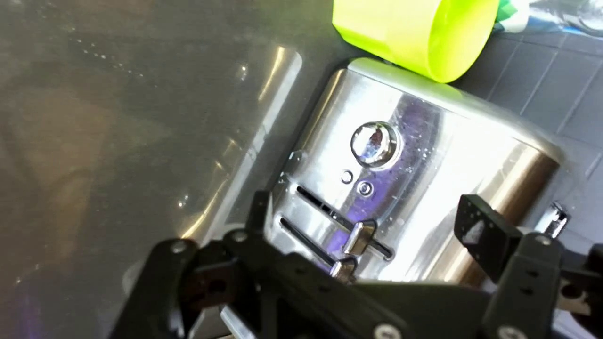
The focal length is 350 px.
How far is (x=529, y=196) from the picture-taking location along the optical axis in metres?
0.235

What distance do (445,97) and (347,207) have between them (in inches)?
4.40

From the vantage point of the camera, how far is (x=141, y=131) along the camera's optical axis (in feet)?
0.860

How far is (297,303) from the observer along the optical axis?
0.271ft

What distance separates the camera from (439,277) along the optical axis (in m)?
0.246

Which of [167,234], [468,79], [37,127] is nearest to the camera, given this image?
[37,127]

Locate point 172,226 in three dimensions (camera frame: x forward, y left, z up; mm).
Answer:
(318, 119, -53)

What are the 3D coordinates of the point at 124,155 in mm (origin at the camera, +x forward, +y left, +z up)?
(263, 135, 11)

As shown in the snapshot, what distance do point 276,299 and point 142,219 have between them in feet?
0.792

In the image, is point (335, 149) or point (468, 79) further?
point (468, 79)

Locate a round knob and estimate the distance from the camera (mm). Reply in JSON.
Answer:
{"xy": [374, 145], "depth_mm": 261}

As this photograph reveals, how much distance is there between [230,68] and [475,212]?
0.216 m

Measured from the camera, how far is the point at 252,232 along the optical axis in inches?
4.71

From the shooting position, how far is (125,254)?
30.1cm

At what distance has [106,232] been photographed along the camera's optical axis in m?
0.282

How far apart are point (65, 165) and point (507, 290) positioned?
0.878ft

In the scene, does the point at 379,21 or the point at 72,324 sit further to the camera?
the point at 72,324

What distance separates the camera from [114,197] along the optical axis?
0.895ft
